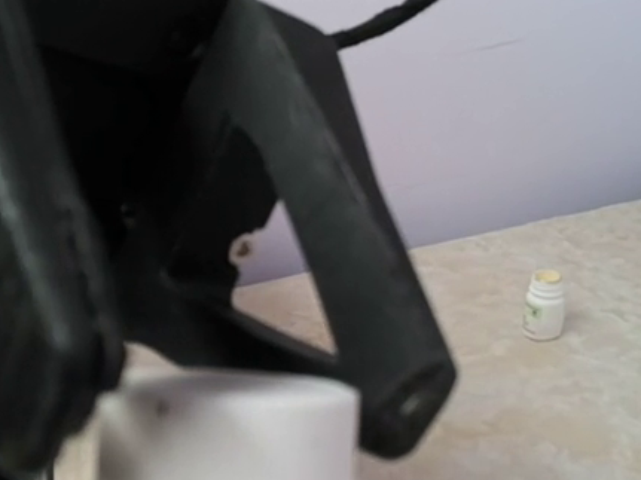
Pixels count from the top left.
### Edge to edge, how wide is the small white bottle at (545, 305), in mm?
29 mm

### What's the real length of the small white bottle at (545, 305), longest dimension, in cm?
5.4 cm

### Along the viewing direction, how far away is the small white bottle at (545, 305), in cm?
53.6 cm

